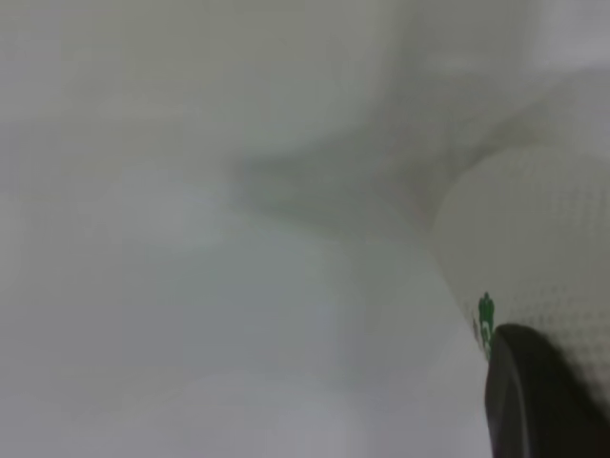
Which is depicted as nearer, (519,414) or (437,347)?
(519,414)

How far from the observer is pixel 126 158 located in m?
0.236

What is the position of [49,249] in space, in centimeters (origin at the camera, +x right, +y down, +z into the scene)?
(-11.2, 0.6, 25.3)

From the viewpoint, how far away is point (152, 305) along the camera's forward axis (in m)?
0.257

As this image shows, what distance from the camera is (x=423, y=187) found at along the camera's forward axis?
0.743 feet

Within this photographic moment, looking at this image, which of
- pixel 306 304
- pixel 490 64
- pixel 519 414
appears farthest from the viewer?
pixel 306 304

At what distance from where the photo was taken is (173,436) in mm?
279

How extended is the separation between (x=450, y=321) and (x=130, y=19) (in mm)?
173

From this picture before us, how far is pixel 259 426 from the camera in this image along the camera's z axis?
27.3cm

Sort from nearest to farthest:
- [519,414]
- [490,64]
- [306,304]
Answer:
[519,414]
[490,64]
[306,304]

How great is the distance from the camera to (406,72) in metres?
0.213

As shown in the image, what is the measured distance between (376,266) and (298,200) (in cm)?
4.2

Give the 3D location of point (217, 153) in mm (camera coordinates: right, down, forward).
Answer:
(-37, -33, 231)

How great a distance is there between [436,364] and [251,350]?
8.1 centimetres

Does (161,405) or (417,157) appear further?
(161,405)

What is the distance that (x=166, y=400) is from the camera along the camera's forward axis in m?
0.272

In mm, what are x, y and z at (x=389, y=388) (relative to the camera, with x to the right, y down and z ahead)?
(35, 68, 260)

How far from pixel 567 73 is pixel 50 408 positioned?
265mm

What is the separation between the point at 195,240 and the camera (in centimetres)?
24.4

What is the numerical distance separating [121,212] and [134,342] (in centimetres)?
6.1

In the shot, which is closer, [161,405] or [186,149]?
[186,149]

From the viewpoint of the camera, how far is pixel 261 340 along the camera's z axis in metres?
0.257

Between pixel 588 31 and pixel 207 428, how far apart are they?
0.228 metres
